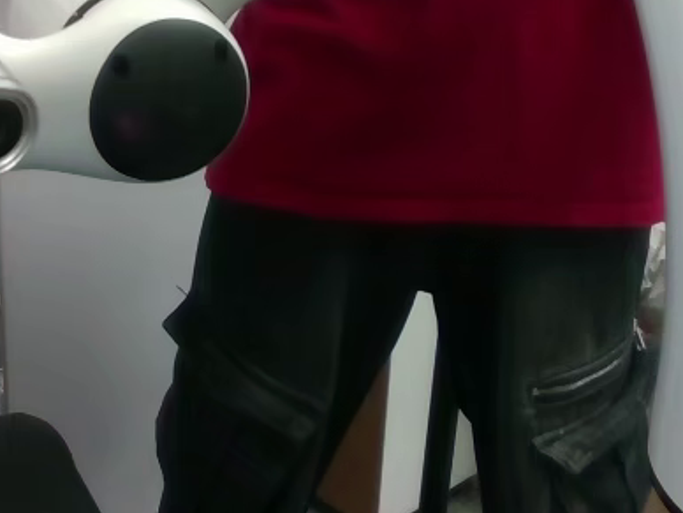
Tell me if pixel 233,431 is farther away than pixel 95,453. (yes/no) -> No.
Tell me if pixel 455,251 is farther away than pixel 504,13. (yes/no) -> Yes.
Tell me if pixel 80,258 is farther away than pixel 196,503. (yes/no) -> Yes.
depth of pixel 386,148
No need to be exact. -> I'd estimate 82 cm.
